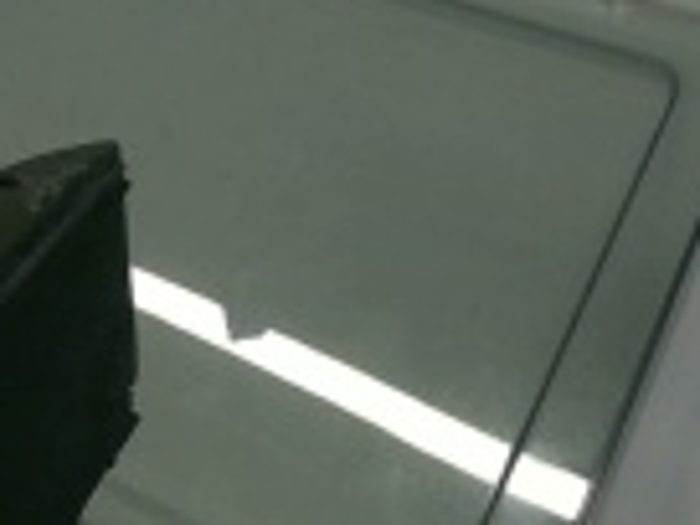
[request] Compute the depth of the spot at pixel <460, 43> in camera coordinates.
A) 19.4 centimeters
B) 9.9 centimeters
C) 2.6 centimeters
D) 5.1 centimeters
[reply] A
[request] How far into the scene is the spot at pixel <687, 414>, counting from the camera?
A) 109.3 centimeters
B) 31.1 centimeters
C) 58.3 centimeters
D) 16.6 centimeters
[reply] D
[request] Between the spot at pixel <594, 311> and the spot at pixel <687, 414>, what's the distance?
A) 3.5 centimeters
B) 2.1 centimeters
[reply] B
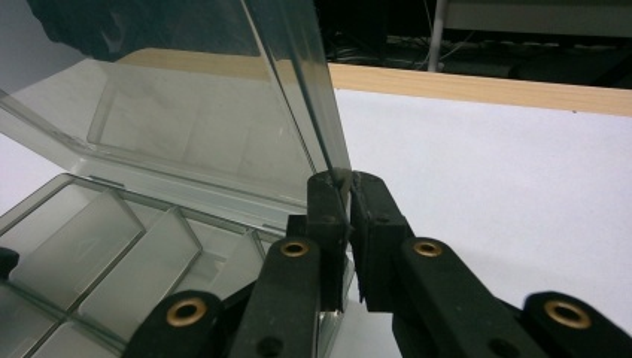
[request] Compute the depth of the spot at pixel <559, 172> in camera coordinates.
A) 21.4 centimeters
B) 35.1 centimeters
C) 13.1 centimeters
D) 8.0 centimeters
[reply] A
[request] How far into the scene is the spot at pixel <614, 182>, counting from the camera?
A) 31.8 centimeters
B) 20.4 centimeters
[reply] B
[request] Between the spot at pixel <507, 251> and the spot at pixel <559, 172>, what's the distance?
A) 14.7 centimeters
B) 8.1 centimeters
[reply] B
